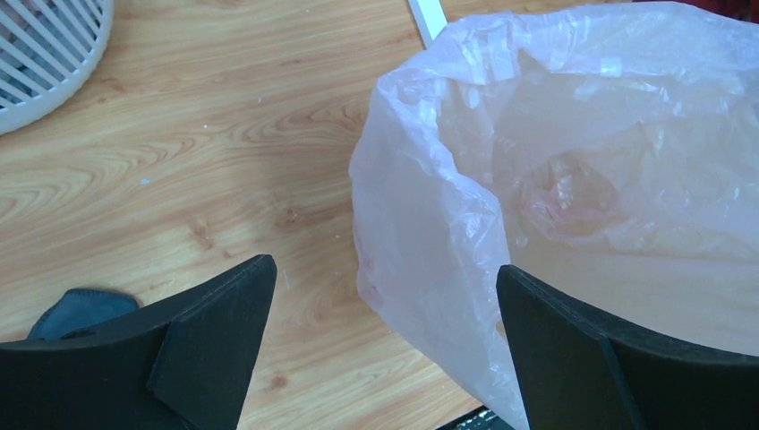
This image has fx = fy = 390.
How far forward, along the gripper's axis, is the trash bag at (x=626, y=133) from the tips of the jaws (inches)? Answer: Around 5.5 inches forward.
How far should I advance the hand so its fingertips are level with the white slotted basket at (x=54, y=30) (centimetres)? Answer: 21.9 centimetres from the fingertips.
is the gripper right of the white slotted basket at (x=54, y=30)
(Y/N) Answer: Y
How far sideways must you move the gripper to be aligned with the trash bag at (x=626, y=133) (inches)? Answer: It's 6.5 inches to the right.
